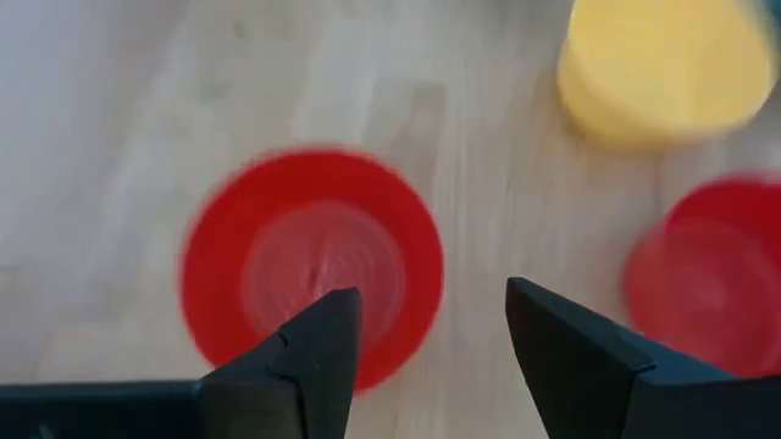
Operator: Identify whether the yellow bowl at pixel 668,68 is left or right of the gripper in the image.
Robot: Right.
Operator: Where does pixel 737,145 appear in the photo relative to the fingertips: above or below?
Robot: Above.
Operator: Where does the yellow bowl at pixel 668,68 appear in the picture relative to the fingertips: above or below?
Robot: Above.
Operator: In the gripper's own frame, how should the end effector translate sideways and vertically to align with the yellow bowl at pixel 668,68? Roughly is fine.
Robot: 18 centimetres to the right / 6 centimetres up.
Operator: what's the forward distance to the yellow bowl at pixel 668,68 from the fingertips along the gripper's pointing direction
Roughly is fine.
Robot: 19 centimetres.
